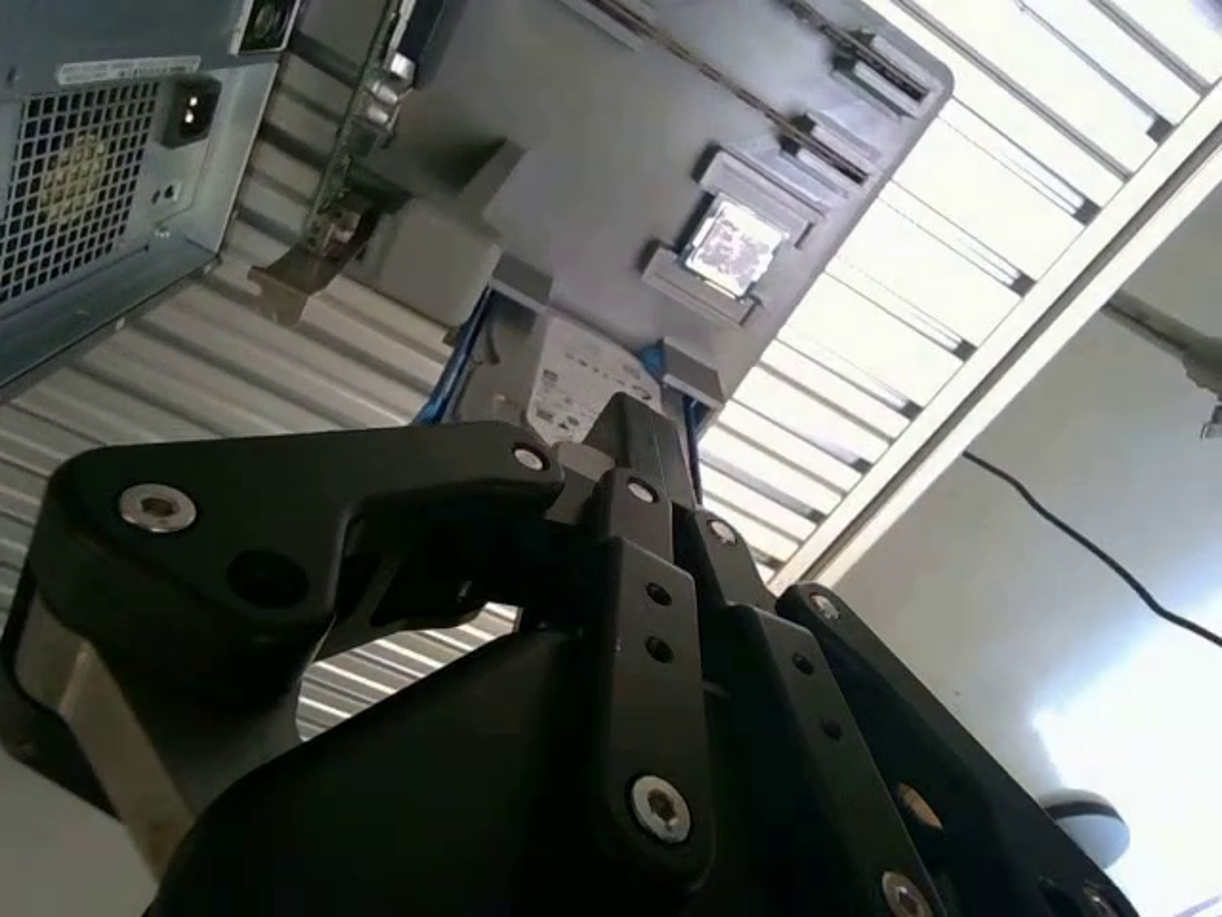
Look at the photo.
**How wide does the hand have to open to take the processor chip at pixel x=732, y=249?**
About 36 mm.

